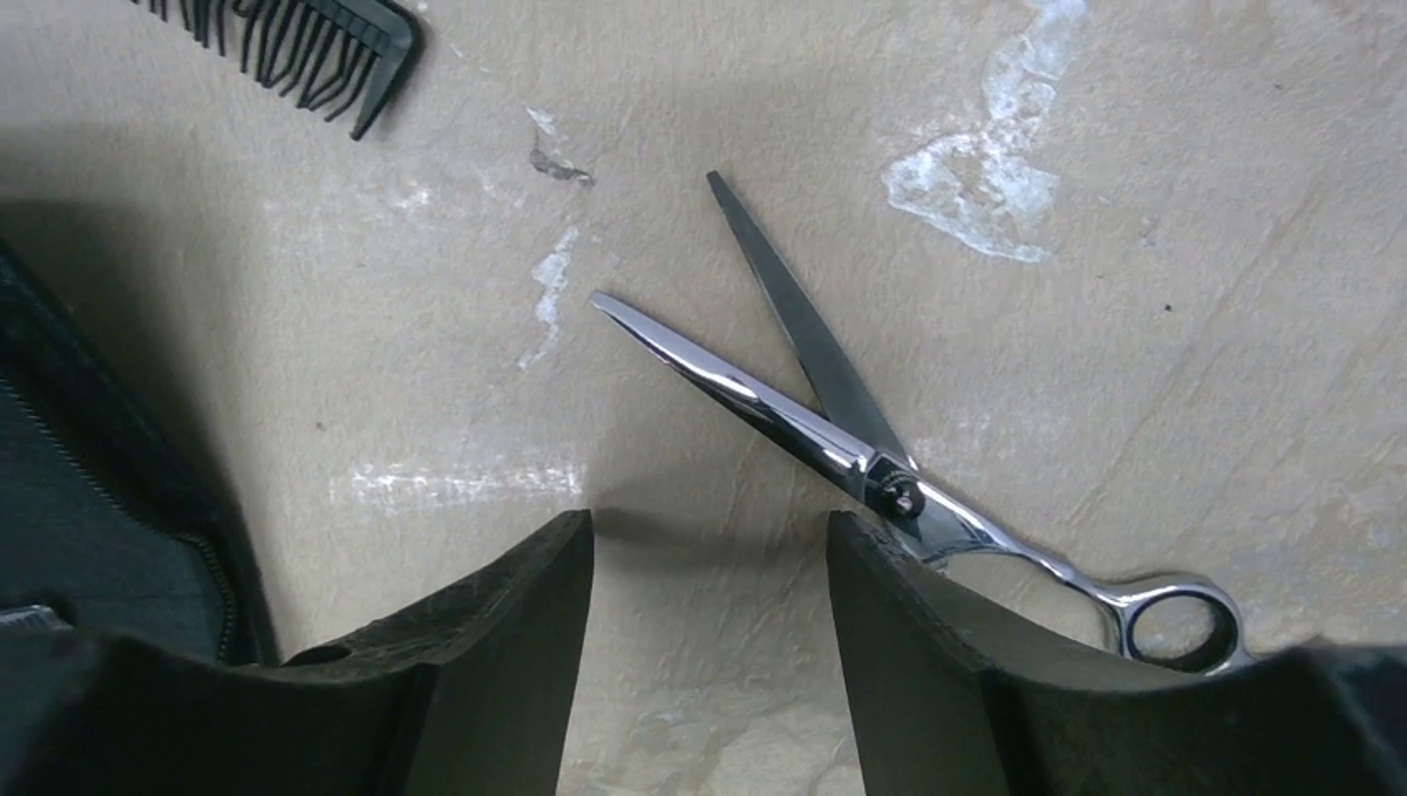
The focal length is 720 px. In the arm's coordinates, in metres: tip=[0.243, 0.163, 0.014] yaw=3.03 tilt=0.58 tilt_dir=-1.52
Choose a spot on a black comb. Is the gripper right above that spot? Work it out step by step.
Black comb: pixel (307, 42)
Going straight down, the gripper lands at: (711, 523)
Offset right in the picture ≈ -0.073 m
Offset up in the picture ≈ 0.094 m
Picture right, in the arm's axes = (cos(yaw), sin(yaw)) = (cos(3.03), sin(3.03)) = (-0.994, 0.111)
Picture up, in the arm's axes = (-sin(yaw), cos(yaw)) = (-0.111, -0.994)
Move = offset right * picture right + offset up * picture up = -0.073 * (-0.994, 0.111) + 0.094 * (-0.111, -0.994) = (0.062, -0.102) m
Target = tip + move = (0.243, 0.163) + (0.062, -0.102) = (0.305, 0.061) m
Length of the move = sqrt(0.062^2 + (-0.102)^2) = 0.119 m
Lined up (within 0.02 m)? 0.119 >= 0.02, so no
